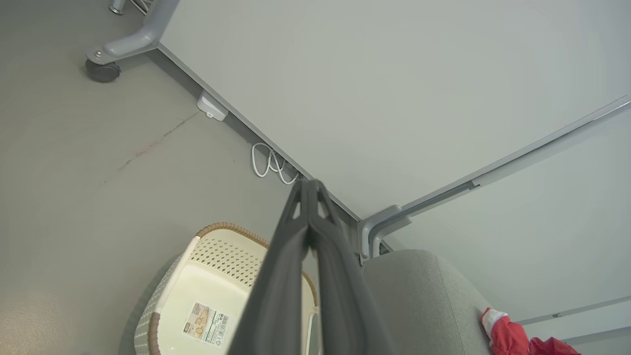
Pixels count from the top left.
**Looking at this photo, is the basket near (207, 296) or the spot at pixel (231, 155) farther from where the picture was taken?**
The spot at pixel (231, 155) is further away.

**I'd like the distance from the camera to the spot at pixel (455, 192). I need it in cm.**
I'd say 85.6 centimeters.

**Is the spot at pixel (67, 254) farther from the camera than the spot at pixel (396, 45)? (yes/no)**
no

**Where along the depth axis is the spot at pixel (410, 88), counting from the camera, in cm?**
65.6 centimeters or so.

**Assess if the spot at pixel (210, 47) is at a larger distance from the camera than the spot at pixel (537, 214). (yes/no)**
no

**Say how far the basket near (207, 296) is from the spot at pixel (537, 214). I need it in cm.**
~110.8 centimeters

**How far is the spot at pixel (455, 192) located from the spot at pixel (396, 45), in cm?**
approx 55.7 centimeters

